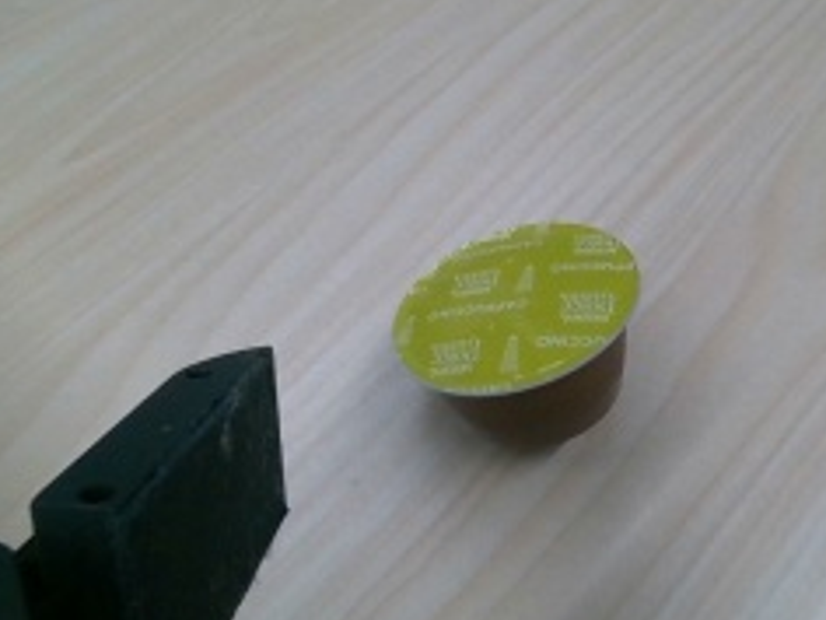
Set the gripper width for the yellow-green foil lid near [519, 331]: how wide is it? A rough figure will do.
About 53 millimeters across.
